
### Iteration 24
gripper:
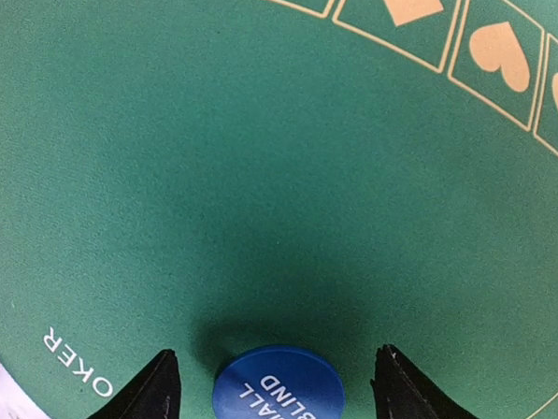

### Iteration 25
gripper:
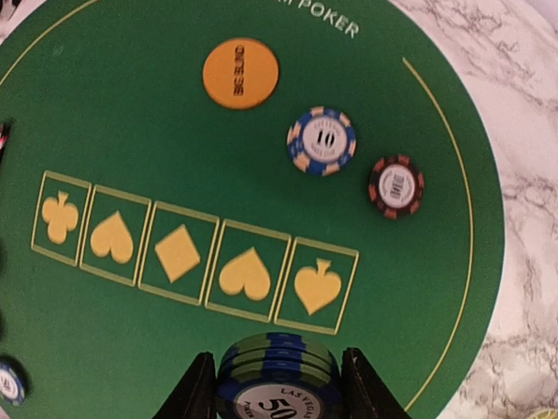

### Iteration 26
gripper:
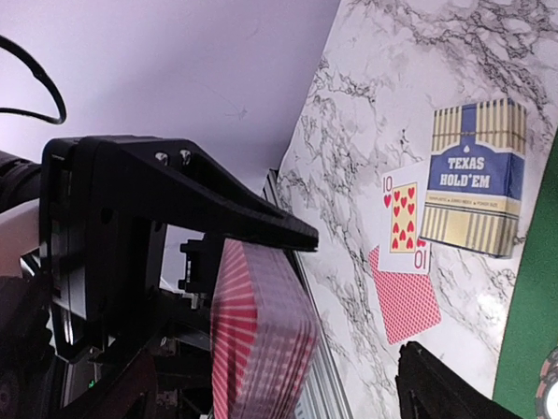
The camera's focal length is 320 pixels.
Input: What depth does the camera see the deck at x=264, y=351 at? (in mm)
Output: 67 millimetres
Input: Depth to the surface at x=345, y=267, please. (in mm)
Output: 326 millimetres
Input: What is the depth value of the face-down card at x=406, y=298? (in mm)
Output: 232 millimetres
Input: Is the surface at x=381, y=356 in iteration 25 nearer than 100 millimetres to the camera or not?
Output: No
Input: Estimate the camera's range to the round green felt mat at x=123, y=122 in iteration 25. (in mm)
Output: 190 millimetres
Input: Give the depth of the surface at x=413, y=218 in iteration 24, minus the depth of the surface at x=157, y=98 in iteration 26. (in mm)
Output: -383 millimetres
